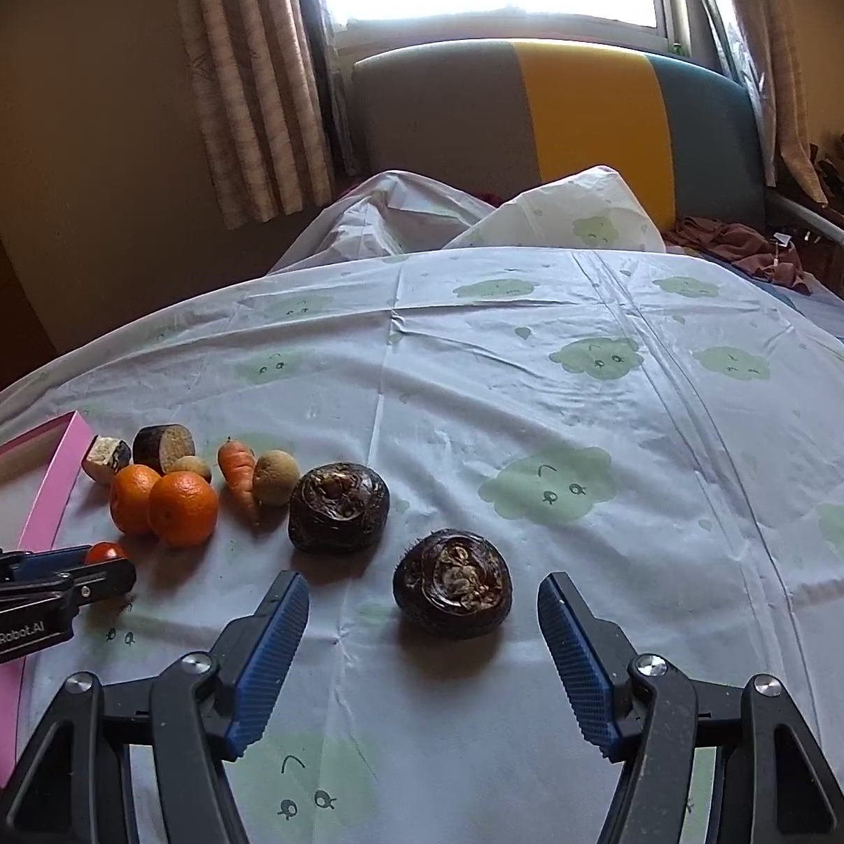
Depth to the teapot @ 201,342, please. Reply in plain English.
I don't see any teapot in this image.

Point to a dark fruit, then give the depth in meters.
452,580, 0.150 metres

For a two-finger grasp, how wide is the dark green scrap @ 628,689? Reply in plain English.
I can't answer that: there isn't a dark green scrap in the photo.

